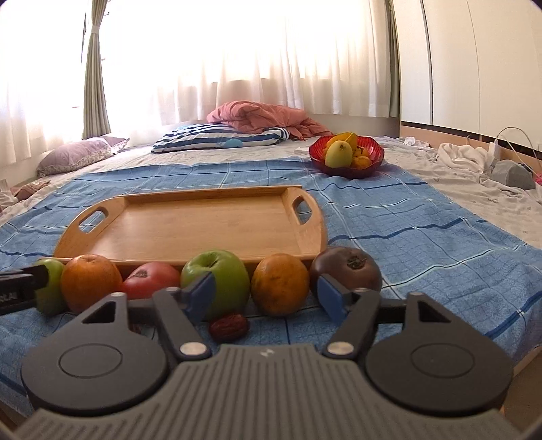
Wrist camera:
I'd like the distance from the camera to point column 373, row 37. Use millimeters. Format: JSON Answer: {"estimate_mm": 1421}
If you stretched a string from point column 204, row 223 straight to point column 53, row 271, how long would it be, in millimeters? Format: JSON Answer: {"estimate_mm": 220}
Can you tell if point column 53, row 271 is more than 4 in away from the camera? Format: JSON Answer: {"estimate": true}
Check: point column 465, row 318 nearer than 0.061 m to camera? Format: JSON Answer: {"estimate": false}
